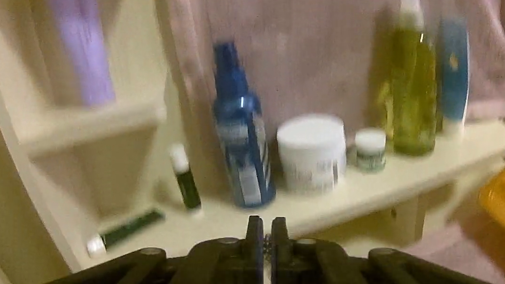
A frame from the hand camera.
### Can I get the width of the blue spray bottle? Round it. Use a full sentence.
The blue spray bottle has a width of 4 cm.

### Find the distance between the blue spray bottle and the camera. Round it. Use a full sentence.
The range from the camera to the blue spray bottle is 29 cm.

